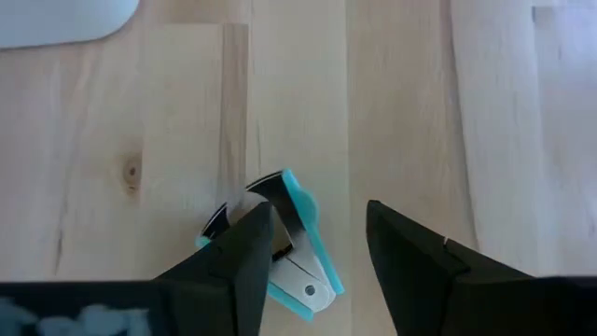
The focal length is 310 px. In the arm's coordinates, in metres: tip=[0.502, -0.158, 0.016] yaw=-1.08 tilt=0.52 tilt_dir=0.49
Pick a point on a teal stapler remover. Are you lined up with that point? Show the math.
Teal stapler remover: pixel (297, 217)
Going straight down, the gripper lands at: (322, 217)
Offset right in the picture ≈ -0.010 m
Offset up in the picture ≈ 0.000 m
Picture right, in the arm's axes = (cos(yaw), sin(yaw)) = (cos(-1.08), sin(-1.08)) = (0.471, -0.882)
Picture up, in the arm's axes = (-sin(yaw), cos(yaw)) = (0.882, 0.471)
Move = offset right · picture right + offset up · picture up = -0.010 · (0.471, -0.882) + 0.000 · (0.882, 0.471) = (-0.005, 0.009) m
Goal = tip + move = (0.502, -0.158) + (-0.005, 0.009) = (0.497, -0.149) m
Distance to move = √((-0.005)² + 0.009²) = 0.010 m
Lined up (within 0.02 m)? 0.010 < 0.02, so yes
